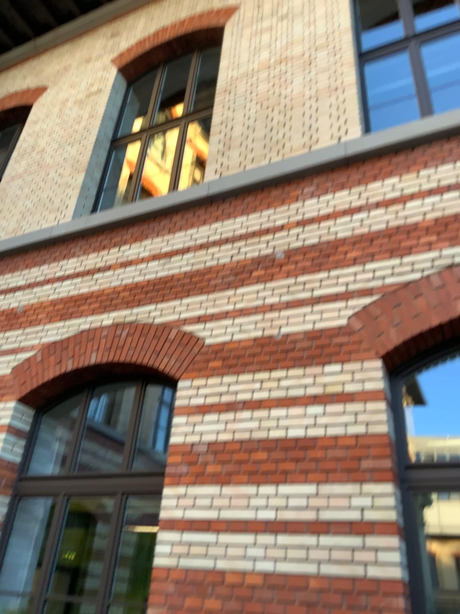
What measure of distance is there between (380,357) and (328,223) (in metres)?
1.28

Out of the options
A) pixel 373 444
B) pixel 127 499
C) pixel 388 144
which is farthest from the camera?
pixel 388 144

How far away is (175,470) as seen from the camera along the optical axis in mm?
3541

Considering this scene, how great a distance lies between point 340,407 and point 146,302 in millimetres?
2031

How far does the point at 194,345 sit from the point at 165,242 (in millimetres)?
1257

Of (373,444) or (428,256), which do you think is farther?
(428,256)

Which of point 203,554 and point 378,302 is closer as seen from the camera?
point 203,554

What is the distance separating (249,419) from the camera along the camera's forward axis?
3.49m

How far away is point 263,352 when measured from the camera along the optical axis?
3.71m

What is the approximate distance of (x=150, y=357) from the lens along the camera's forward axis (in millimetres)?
4199

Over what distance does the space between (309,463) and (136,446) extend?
1597mm

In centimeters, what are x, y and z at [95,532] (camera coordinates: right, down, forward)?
(-103, 178, 389)

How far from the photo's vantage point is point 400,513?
282 centimetres

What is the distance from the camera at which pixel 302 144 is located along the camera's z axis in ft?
15.7

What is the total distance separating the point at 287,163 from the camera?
14.8 ft

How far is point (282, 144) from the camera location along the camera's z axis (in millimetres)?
4840

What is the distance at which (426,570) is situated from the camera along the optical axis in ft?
8.79

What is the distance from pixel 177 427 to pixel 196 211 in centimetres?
212

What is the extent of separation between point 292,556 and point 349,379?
3.73 feet

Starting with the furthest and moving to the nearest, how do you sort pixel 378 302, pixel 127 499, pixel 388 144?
pixel 388 144
pixel 127 499
pixel 378 302

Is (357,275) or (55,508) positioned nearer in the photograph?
(357,275)

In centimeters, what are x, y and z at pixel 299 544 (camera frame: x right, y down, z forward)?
(41, 141, 293)

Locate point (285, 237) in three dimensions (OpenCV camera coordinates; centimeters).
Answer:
(47, -53, 422)
